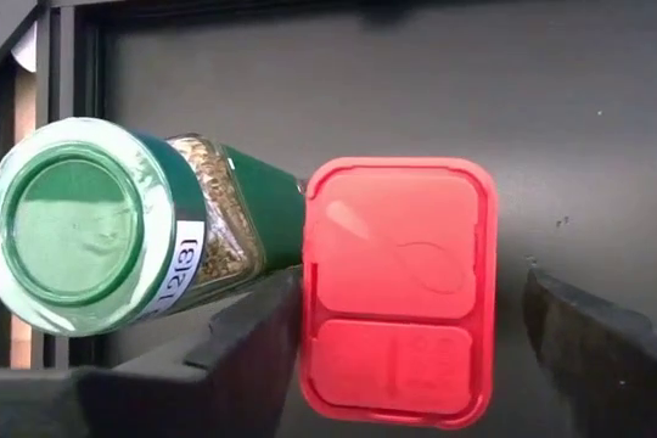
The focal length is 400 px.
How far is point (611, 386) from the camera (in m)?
0.071
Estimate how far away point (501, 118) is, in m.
0.167
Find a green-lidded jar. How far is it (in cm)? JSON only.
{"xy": [140, 220], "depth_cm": 7.0}
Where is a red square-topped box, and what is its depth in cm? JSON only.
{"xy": [402, 212], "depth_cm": 8.4}
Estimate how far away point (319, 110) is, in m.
0.179
